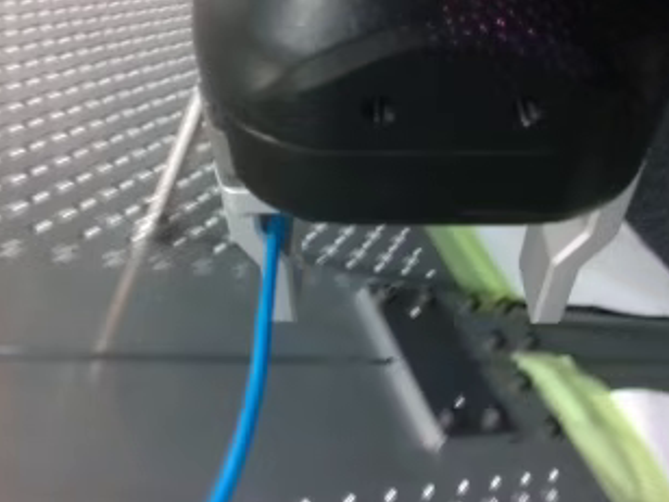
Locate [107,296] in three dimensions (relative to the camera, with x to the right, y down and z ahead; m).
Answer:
(-0.093, 0.019, 0.275)

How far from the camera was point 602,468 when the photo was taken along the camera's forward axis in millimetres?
330

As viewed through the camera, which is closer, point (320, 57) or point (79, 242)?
point (320, 57)

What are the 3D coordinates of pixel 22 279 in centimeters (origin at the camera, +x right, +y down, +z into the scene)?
(-12.1, 1.1, 26.3)

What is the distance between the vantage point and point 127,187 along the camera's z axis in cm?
33.6

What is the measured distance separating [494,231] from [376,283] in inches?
6.52

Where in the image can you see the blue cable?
[261, 318]

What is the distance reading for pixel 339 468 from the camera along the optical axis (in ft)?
0.85

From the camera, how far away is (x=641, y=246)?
65.0 centimetres

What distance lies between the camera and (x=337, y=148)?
8.3 centimetres

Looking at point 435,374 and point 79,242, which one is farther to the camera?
point 435,374

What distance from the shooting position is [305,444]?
26.0 centimetres

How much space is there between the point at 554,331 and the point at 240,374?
24.4 centimetres

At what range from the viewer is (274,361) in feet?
0.94

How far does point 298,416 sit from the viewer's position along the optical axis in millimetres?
269

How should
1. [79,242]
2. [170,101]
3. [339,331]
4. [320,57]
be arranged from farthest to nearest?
[170,101] → [339,331] → [79,242] → [320,57]

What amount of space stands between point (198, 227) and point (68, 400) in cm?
12.7

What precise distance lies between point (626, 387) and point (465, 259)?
0.435 feet
